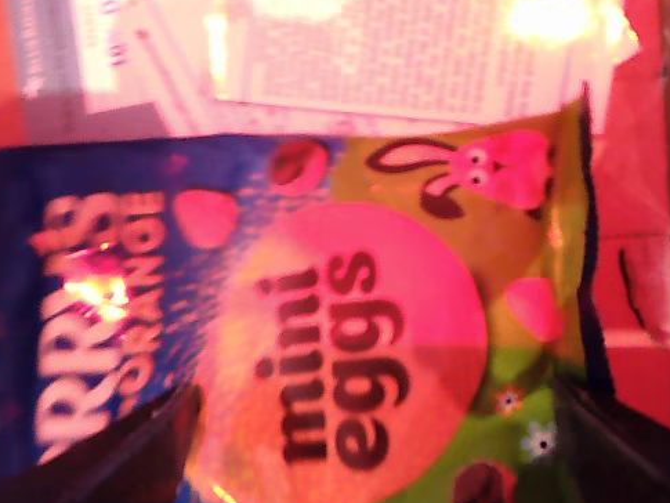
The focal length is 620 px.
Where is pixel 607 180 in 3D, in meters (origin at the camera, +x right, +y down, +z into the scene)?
(0.061, -0.016, 0.139)

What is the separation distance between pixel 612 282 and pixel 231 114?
10.0cm

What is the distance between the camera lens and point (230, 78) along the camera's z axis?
0.522 feet

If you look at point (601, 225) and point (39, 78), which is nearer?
point (601, 225)

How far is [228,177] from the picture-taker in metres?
0.15

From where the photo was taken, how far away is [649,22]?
135mm

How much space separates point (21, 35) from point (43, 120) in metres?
0.02

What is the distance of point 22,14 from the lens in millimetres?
174

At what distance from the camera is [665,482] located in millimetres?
90

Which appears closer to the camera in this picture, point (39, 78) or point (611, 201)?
point (611, 201)

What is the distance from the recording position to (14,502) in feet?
0.28

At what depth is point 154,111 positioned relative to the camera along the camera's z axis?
16.5cm

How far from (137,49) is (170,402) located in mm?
95

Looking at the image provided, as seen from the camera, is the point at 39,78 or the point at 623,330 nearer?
the point at 623,330

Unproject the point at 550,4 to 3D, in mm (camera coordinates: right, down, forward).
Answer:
(48, -55, 139)

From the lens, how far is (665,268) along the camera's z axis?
137 mm

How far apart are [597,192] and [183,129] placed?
0.10 metres

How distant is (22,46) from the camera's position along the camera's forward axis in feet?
0.57

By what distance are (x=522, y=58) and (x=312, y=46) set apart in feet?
0.16

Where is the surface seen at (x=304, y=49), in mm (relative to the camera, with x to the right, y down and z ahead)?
(-7, -49, 154)

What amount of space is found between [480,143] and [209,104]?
2.76 inches
